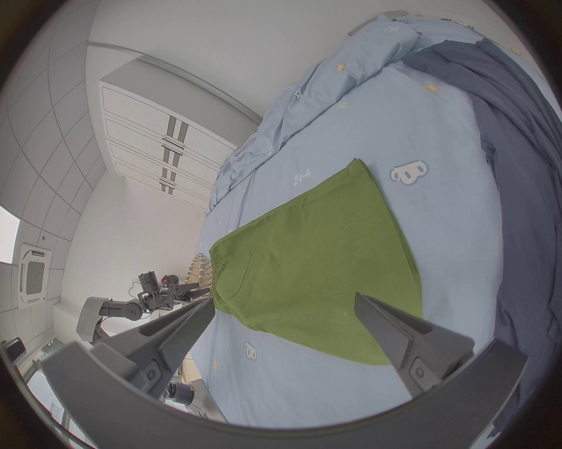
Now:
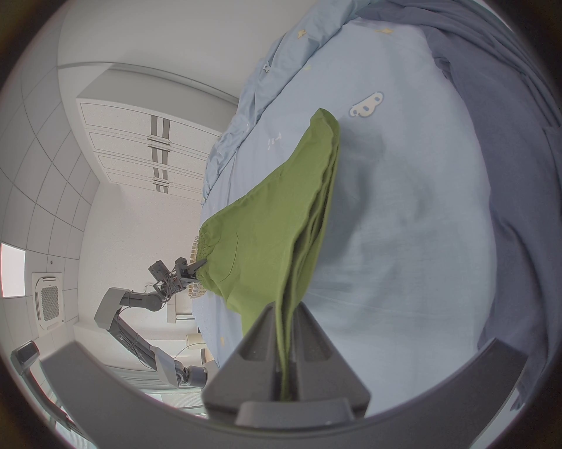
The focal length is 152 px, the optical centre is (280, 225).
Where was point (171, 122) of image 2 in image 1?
[188, 126]
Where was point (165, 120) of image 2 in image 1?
[183, 124]
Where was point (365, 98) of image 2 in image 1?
[407, 163]
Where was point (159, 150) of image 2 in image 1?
[171, 151]
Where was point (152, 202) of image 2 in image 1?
[155, 201]
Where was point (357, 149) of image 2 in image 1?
[395, 216]
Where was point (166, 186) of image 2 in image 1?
[172, 188]
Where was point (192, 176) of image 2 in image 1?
[200, 183]
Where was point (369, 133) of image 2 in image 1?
[408, 203]
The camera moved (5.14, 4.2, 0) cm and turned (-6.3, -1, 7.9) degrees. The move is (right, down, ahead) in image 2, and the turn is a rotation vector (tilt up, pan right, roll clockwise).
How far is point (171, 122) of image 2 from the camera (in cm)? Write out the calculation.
Match in image 1: (188, 126)
Lens distortion: too large to triangulate
Depth ≈ 93.3 cm
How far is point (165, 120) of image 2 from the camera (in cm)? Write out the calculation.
Match in image 1: (183, 124)
Lens distortion: too large to triangulate
Depth ≈ 90.1 cm
